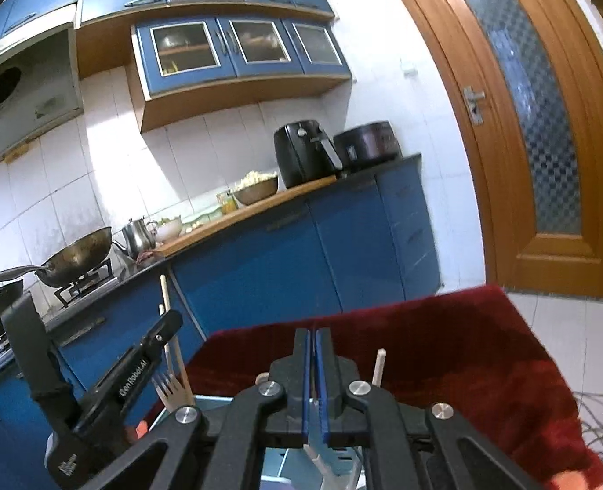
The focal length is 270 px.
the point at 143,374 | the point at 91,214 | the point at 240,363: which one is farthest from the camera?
the point at 91,214

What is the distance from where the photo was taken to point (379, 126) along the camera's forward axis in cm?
117.1

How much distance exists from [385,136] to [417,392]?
3.967 feet

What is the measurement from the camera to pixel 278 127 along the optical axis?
1378mm

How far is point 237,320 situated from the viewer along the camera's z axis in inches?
28.22

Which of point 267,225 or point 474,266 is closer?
point 267,225

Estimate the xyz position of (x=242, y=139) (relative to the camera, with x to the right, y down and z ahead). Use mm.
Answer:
(-295, -533, 1262)

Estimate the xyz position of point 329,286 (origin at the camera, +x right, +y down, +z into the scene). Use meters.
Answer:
(0.096, 0.142, 0.915)

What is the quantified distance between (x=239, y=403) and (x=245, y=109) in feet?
4.73

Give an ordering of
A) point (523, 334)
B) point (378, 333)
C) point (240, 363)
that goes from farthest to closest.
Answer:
point (240, 363)
point (378, 333)
point (523, 334)

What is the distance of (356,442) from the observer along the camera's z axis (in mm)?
61

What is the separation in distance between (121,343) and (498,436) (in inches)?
28.74

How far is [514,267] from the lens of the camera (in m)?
1.04

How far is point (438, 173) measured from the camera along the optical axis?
3.983ft

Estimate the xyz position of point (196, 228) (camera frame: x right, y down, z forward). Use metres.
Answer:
(-0.369, -0.063, 0.896)

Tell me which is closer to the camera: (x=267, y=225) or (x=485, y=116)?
(x=267, y=225)

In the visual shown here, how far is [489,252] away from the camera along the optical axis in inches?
44.70

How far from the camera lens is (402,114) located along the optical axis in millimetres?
1215

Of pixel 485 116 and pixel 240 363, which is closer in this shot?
pixel 240 363

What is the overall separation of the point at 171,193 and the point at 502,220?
5.011 feet

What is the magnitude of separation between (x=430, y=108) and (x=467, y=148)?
263 millimetres

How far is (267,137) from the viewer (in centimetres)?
134.2

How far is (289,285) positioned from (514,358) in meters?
0.67
